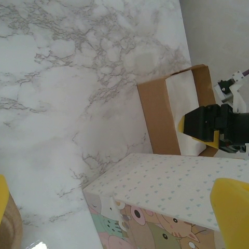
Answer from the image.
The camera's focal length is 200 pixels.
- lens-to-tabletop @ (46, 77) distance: 9.3 inches
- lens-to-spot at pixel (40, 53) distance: 9.2 inches
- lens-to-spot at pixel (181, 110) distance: 17.7 inches
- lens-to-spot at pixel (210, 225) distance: 6.1 inches
